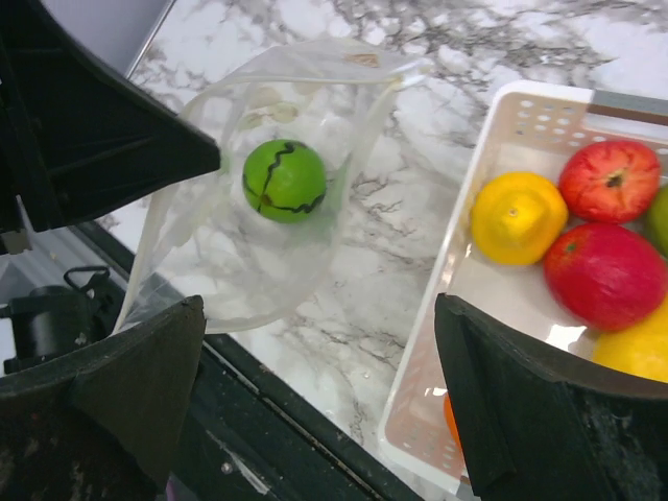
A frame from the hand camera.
The lemon at x=518, y=213 measures 0.067 meters across.
The green fruit at x=284, y=171 measures 0.075 meters across.
Looking through the camera, the bag is about 0.422 meters away.
